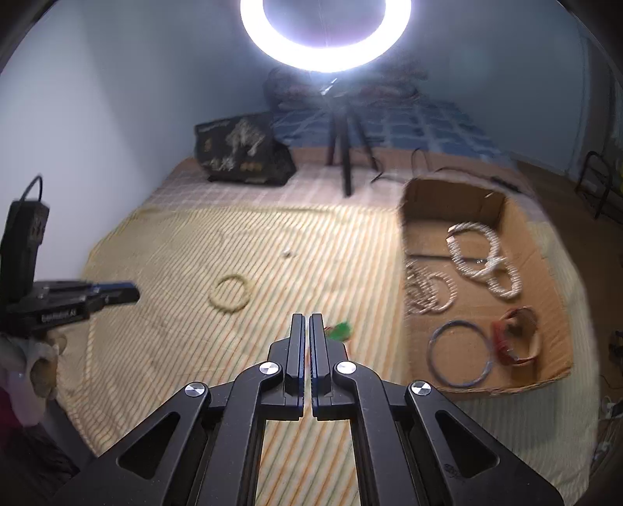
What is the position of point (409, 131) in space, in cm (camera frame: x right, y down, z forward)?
(33.2, -41.4, 64.9)

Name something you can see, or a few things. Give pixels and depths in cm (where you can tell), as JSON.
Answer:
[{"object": "open cardboard box", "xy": [405, 218]}, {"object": "green pendant", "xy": [341, 330], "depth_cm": 22.9}, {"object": "red-brown bangle", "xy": [518, 343]}, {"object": "blue ring", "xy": [460, 352]}]

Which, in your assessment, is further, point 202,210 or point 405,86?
point 405,86

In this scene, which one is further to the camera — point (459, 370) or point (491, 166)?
point (491, 166)

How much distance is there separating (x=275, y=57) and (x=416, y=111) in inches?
32.43

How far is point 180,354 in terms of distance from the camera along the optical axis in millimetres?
235

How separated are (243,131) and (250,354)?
15.72 inches

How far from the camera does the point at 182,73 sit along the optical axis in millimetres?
534

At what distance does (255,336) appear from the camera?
0.242 m

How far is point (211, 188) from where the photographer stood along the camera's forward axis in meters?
0.499

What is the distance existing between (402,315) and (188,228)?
0.380 meters

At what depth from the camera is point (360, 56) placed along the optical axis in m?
0.261

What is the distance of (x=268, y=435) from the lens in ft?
0.554

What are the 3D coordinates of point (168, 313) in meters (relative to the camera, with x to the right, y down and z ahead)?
(-0.186, 0.074, 0.279)

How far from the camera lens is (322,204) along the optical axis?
0.384 meters

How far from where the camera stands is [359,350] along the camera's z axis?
21.4 centimetres

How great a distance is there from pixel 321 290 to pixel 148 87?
0.728 meters

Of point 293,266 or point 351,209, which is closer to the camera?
point 293,266
